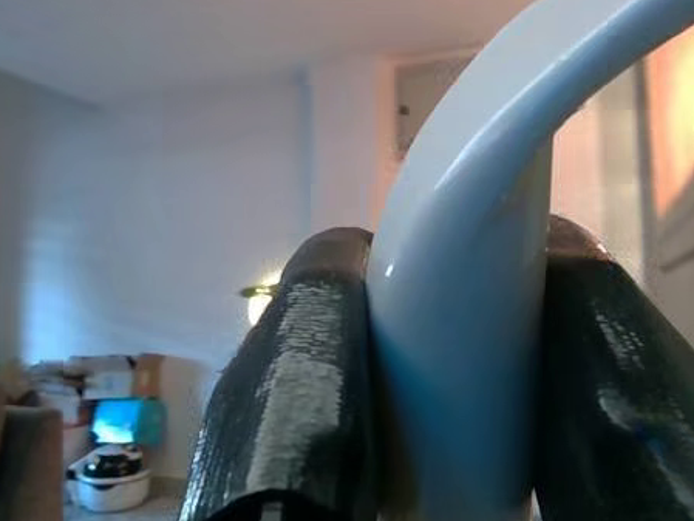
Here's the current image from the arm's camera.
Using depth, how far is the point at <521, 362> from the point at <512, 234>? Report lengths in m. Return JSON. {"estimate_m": 0.015}
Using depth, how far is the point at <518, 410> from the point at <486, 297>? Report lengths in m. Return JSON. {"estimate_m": 0.015}
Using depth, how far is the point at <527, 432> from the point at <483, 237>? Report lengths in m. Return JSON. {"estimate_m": 0.025}
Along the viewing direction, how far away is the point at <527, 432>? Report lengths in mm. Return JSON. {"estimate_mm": 72}
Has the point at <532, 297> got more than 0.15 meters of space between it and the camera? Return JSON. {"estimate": false}
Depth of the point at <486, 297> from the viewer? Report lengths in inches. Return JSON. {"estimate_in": 2.5}
